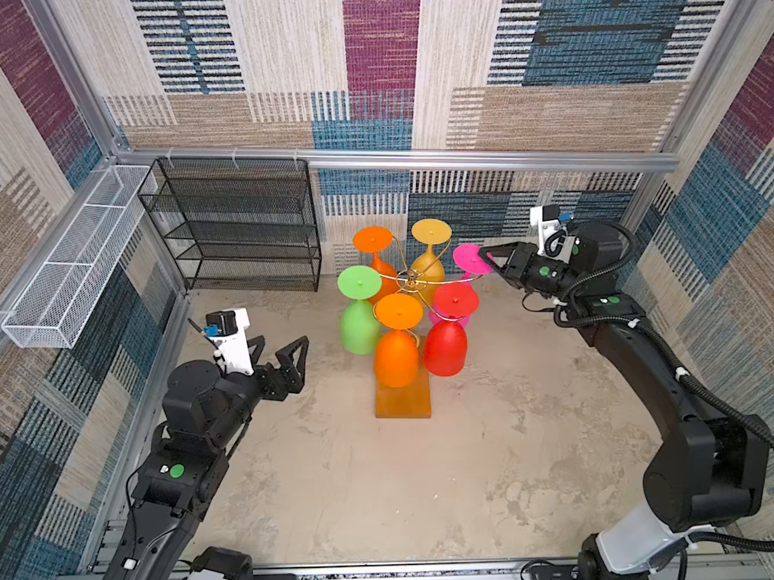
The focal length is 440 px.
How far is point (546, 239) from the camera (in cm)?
73.0
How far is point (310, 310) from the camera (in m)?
1.17
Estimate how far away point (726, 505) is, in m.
0.47
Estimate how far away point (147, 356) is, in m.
1.09
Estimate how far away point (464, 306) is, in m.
0.71
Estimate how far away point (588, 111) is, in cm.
92.3
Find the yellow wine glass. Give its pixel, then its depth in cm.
(429, 274), 89.9 cm
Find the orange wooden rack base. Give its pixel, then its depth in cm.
(414, 401), 97.0 cm
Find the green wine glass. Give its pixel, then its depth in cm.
(359, 284), 75.2 cm
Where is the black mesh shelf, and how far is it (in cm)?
(228, 224), 112.6 cm
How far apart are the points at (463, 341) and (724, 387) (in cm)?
52.5
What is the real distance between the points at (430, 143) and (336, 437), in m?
0.67
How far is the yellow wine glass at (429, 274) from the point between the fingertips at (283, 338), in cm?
34.6
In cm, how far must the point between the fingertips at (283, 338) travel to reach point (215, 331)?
14.1
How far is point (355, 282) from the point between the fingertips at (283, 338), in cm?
15.5
